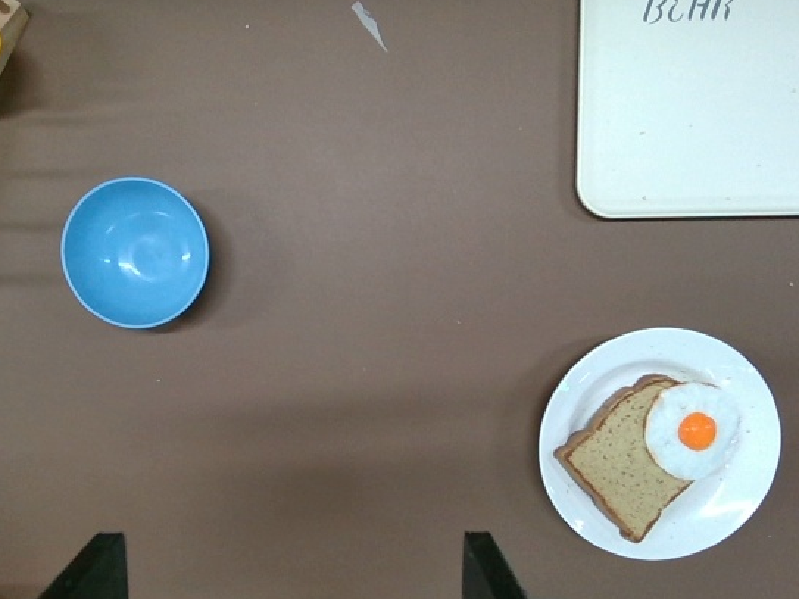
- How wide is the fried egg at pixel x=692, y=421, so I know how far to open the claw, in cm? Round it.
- 8 cm.
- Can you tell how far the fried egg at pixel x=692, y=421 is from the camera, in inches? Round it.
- 20 in.
